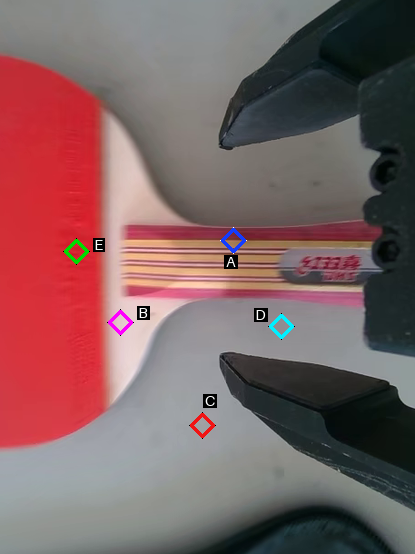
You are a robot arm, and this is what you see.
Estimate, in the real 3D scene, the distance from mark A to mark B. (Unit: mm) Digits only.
47

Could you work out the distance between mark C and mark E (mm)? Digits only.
82

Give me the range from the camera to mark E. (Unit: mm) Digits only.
120

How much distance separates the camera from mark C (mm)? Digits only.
141

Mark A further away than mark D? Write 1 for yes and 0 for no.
0

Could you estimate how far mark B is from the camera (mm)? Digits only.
121

